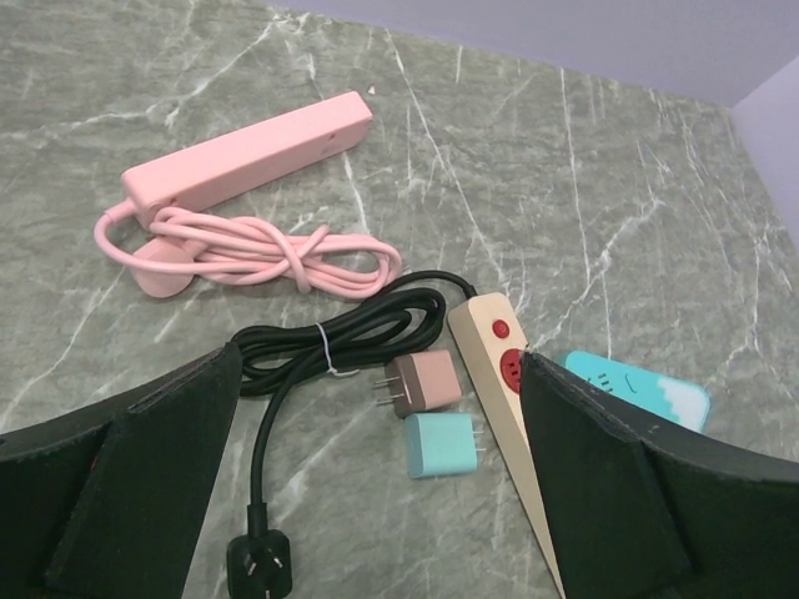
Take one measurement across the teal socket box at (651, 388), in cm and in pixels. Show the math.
Real size ≈ 13.2 cm
Edge pixels: (566, 353), (706, 412)
Apparent size = √((706 - 566)² + (412 - 353)²) = 152 px
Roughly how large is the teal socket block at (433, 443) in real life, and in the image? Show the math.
Real size ≈ 4.7 cm
Edge pixels: (406, 447), (473, 439)
Apparent size = √((473 - 406)² + (447 - 439)²) = 67 px
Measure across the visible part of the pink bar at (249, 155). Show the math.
Real size ≈ 4.3 cm
Edge pixels: (240, 130), (260, 185)
Apparent size = √((260 - 240)² + (185 - 130)²) = 59 px
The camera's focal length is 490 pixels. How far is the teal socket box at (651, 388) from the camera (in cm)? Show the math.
Depth = focal length · real size / apparent size = 490 · 13.2 / 152 = 42.6 cm
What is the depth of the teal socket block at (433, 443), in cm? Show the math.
Depth = focal length · real size / apparent size = 490 · 4.7 / 67 = 34.4 cm
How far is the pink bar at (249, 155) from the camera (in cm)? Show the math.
Depth = focal length · real size / apparent size = 490 · 4.3 / 59 = 35.7 cm
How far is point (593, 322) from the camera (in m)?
0.47
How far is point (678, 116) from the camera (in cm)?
68.2
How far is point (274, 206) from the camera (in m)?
0.39
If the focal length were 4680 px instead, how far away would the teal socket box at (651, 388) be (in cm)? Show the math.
Depth = focal length · real size / apparent size = 4680 · 13.2 / 152 = 406.4 cm
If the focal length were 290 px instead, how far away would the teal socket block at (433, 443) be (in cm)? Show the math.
Depth = focal length · real size / apparent size = 290 · 4.7 / 67 = 20.3 cm
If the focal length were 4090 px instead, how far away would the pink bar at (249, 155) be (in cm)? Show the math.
Depth = focal length · real size / apparent size = 4090 · 4.3 / 59 = 298.1 cm
